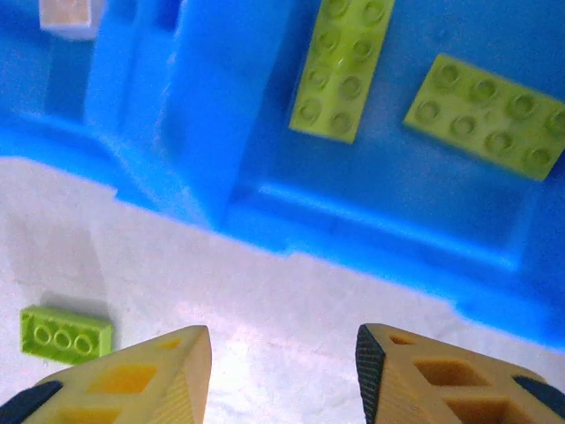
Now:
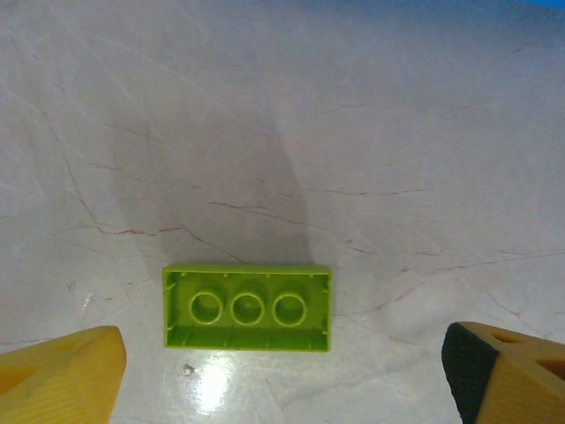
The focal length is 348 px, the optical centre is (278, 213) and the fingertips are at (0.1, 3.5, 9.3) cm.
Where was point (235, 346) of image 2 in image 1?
[55, 359]
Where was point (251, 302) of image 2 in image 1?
[64, 337]
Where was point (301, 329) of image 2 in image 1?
[88, 356]
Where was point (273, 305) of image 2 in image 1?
[75, 340]
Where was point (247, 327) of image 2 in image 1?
[62, 349]
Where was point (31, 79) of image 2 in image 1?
out of view
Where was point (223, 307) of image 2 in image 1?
[51, 336]
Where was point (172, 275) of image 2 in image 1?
[25, 314]
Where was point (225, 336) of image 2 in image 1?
[51, 352]
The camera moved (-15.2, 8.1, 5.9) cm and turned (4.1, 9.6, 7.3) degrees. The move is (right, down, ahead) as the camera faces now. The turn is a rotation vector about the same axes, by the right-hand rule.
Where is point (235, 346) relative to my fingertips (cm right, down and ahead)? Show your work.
In image 1: (55, 359)
Lens distortion: small
Corrected for the turn = (55, 359) rotated by (-4.1, -9.6, -7.3) degrees = (-22, 448)
Shift in x = -22 - 235 = -257 px
Pixels from centre = -22 - 278 = -300 px
Depth = (focal length * move right - pixels from centre * move ahead) / shift = (348 * (-15.2) - (-300) * 5.9) / (-257) = (-5289.6 - (-1770)) / (-257) = -3519.6 / (-257) = 13.7 cm
Right of the camera = (x - centre x) * depth / focal length = (235 - 278) * 13.7 / 348 = -1.7 cm
Down from the camera = (y - centre y) * depth / focal length = (346 - 213) * 13.7 / 348 = 5.2 cm
Offset = (right, down, depth) - fingertips = (-1.7, 5.2, 13.7) - (0.1, 3.5, 9.3) = (-1.8, 1.7, 4.4) cm
Between the fingers? no
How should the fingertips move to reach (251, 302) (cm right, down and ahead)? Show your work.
In image 1: (64, 337)
Lens distortion: small
Corrected for the turn = (64, 337) rotated by (-4.1, -9.6, -7.3) degrees = (-13, 419)
Shift in x = -13 - 251 = -264 px
Pixels from centre = -13 - 278 = -291 px
Depth = (focal length * move right - pixels from centre * move ahead) / shift = (348 * (-15.2) - (-291) * 5.9) / (-264) = (-5289.6 - (-1716.9)) / (-264) = -3572.7 / (-264) = 13.5 cm
Right of the camera = (x - centre x) * depth / focal length = (251 - 278) * 13.5 / 348 = -1.0 cm
Down from the camera = (y - centre y) * depth / focal length = (302 - 213) * 13.5 / 348 = 3.5 cm
Offset = (right, down, depth) - fingertips = (-1.0, 3.5, 13.5) - (0.1, 3.5, 9.3) = (-1.1, 0.0, 4.2) cm
Between the fingers? no
